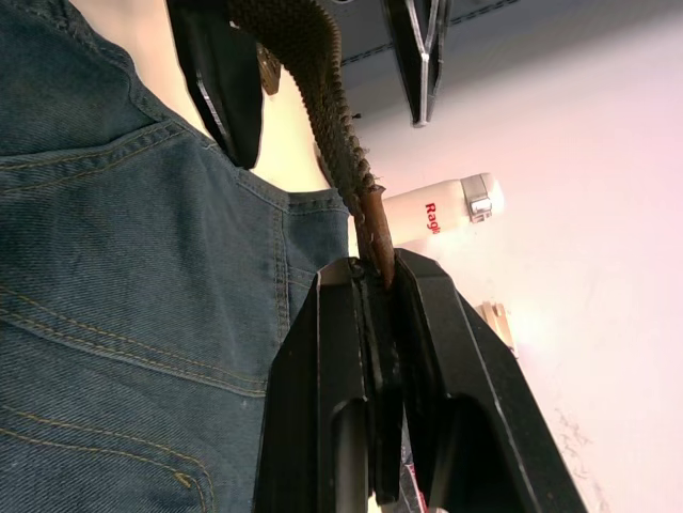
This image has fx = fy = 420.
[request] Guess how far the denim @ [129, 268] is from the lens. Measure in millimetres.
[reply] Close to 200 mm.
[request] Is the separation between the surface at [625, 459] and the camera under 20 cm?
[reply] No.
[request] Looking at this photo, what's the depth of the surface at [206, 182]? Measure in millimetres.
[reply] 283 mm from the camera.
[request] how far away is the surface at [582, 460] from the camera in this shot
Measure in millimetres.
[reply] About 577 mm.
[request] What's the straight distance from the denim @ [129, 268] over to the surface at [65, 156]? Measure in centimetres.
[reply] Close to 5.7 cm.
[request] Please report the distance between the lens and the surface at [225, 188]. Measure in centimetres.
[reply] Around 32.0 cm.
